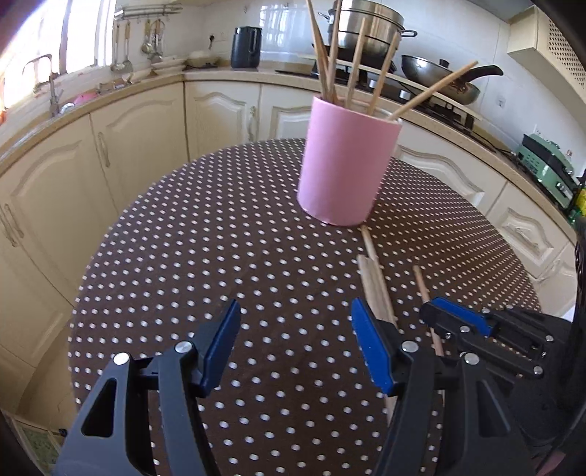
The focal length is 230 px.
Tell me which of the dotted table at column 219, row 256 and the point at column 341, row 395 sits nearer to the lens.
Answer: the point at column 341, row 395
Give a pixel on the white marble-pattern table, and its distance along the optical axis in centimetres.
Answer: I can't spot any white marble-pattern table.
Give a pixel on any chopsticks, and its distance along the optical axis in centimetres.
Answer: column 377, row 286, 17.2 centimeters
